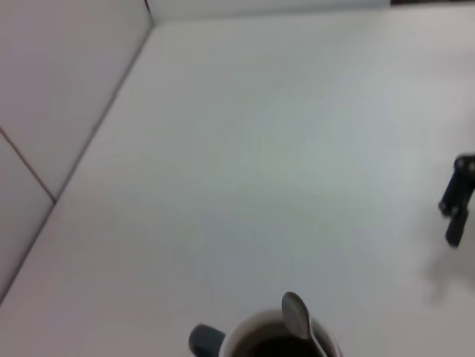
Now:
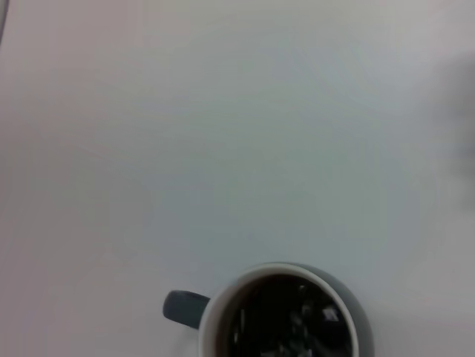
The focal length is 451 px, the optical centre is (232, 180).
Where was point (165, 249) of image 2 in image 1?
[191, 311]
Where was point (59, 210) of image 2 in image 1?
[110, 269]
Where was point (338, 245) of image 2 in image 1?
[332, 328]
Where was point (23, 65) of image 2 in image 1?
[107, 162]
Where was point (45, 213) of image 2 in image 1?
[98, 269]
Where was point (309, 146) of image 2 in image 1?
[318, 251]
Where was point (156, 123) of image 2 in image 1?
[202, 217]
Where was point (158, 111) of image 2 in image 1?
[205, 208]
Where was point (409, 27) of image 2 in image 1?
[399, 183]
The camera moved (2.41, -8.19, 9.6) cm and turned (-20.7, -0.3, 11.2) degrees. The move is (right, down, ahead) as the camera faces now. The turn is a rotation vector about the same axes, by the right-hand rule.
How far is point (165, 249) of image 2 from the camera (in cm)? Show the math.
Same point in image 1: (191, 311)
Lens distortion: small
Corrected for the turn = (191, 311) rotated by (20.7, 0.3, -11.2) degrees = (205, 150)
Shift in y = 150 − 249 = -99 px
Pixels from centre = 150 − 180 = -30 px
Depth = (focal length × move down − pixels from centre × move ahead) ÷ shift = (451 × (-8.19) − (-30) × 9.6) ÷ (-99) = (-3693.69 − (-288)) ÷ (-99) = -3405.69 ÷ (-99) = 34.4 cm
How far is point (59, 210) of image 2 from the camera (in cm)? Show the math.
Same point in image 1: (110, 269)
Lens distortion: small
Corrected for the turn = (110, 269) rotated by (20.7, 0.3, -11.2) degrees = (118, 127)
Shift in y = 127 − 210 = -83 px
Pixels from centre = 127 − 180 = -53 px
Depth = (focal length × move down − pixels from centre × move ahead) ÷ shift = (451 × (-8.19) − (-53) × 9.6) ÷ (-83) = (-3693.69 − (-508.8)) ÷ (-83) = -3184.89 ÷ (-83) = 38.4 cm
